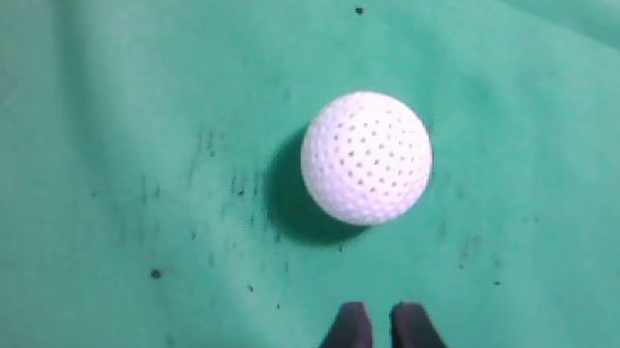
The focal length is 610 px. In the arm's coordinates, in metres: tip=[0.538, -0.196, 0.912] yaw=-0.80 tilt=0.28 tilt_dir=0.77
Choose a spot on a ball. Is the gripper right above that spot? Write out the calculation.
Ball: pixel (367, 158)
Spot straight below the gripper: (371, 225)
Error right in the picture ≈ -0.001 m
Error up in the picture ≈ 0.020 m
Picture right, in the arm's axes = (cos(yaw), sin(yaw)) = (cos(-0.80), sin(-0.80)) = (0.697, -0.717)
Picture up, in the arm's axes = (-sin(yaw), cos(yaw)) = (0.717, 0.697)
Move = error right × picture right + error up × picture up = -0.001 × (0.697, -0.717) + 0.020 × (0.717, 0.697) = (0.014, 0.015) m
Target = tip + move = (0.538, -0.196) + (0.014, 0.015) = (0.552, -0.181) m
Distance to move = √(0.014² + 0.015²) = 0.021 m
Lined up (within 0.02 m)? 0.021 ≥ 0.02, so no
